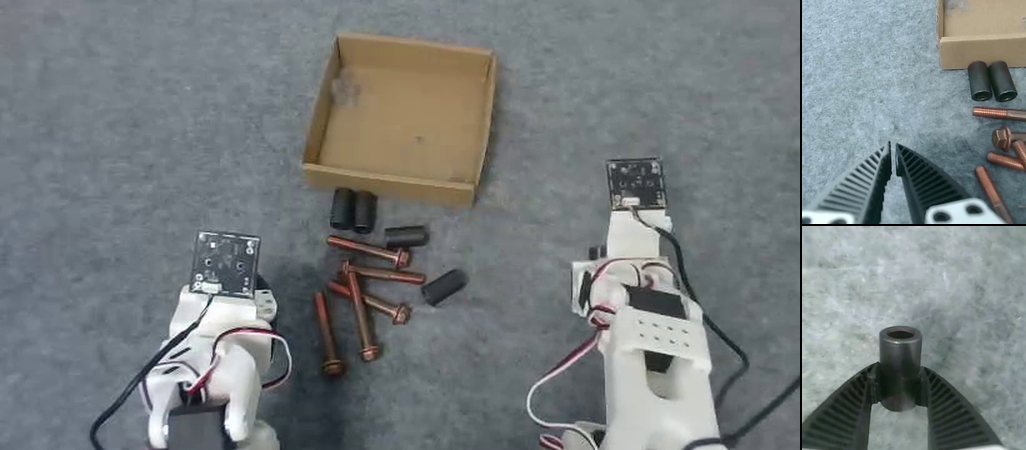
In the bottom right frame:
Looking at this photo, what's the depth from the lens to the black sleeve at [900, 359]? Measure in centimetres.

11.4

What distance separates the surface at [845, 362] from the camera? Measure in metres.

0.144

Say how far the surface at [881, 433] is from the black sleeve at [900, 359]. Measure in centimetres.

5.4

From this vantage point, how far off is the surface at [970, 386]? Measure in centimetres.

14.8

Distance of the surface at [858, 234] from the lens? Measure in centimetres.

14.9

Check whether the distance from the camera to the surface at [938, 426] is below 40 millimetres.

No.

